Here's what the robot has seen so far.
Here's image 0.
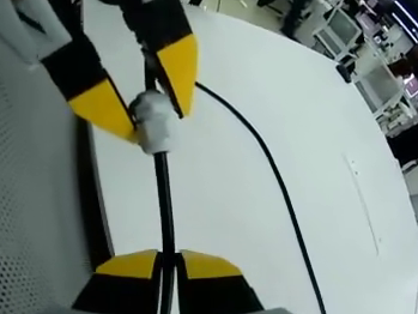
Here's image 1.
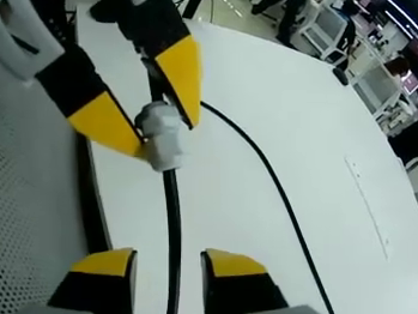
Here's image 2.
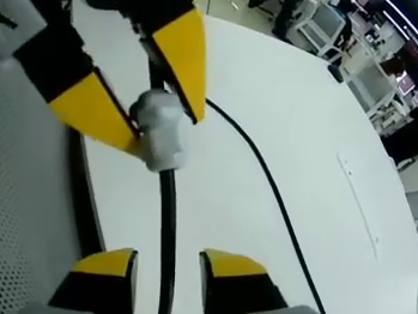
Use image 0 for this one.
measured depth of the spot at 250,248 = 309 mm.
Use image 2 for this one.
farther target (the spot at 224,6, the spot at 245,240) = The spot at 224,6.
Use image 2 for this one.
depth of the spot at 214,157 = 363 mm.
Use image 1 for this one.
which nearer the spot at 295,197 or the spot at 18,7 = The spot at 18,7.
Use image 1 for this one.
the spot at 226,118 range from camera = 426 mm.
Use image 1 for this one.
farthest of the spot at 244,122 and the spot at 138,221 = The spot at 244,122.
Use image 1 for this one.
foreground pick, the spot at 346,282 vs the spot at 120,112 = The spot at 120,112.
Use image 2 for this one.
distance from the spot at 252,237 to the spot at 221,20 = 585 mm.
